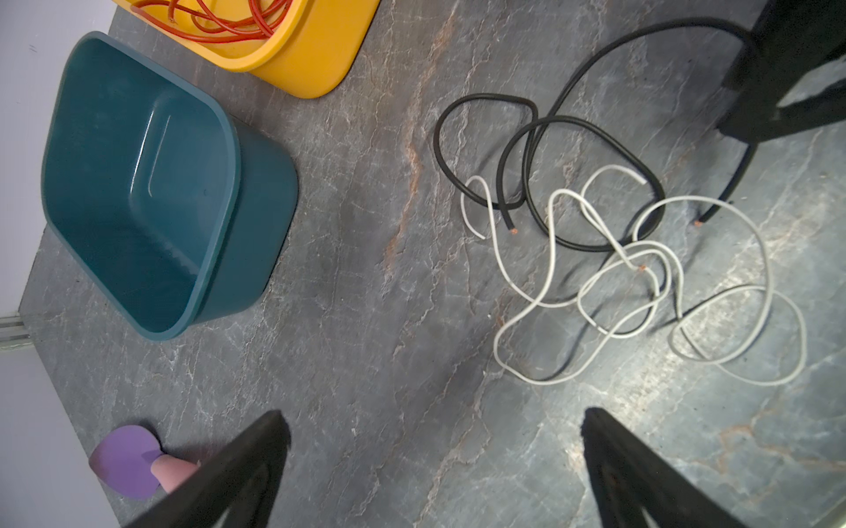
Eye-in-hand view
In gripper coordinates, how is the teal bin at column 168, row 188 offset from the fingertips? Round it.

10 inches left, then 1 inch up, then 10 inches forward

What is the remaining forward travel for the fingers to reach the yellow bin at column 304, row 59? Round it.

~6 inches

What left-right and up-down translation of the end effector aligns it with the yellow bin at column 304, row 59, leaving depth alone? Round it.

3 inches left, then 4 inches up

